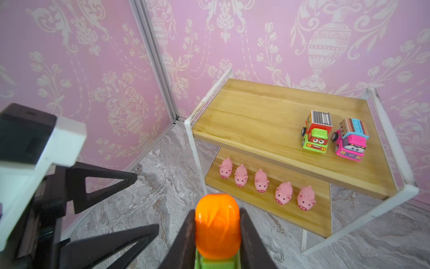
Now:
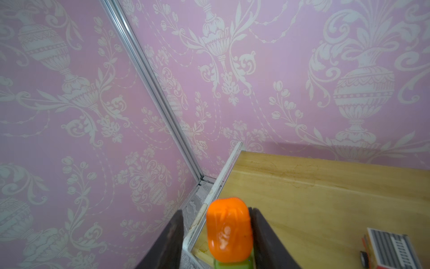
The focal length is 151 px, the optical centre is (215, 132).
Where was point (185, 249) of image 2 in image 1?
[188, 124]
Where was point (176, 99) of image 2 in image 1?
[163, 24]
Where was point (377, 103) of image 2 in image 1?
[334, 56]
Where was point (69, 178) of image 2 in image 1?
[39, 78]
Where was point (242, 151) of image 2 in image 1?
[229, 78]
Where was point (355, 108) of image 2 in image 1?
[319, 59]
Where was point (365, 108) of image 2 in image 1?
[326, 59]
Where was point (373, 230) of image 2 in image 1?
[313, 111]
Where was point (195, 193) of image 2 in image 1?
[170, 129]
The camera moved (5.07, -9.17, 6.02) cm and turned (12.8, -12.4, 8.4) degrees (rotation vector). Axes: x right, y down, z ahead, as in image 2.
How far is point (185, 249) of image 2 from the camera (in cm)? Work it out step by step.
Match in image 1: (188, 124)
Lens distortion: small, but non-square pixels can throw off triangulation
Estimated depth ≈ 19.2 cm
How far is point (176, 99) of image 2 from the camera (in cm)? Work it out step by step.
Match in image 1: (163, 24)
Lens distortion: small, but non-square pixels can throw off triangulation
Estimated depth ≈ 59.1 cm
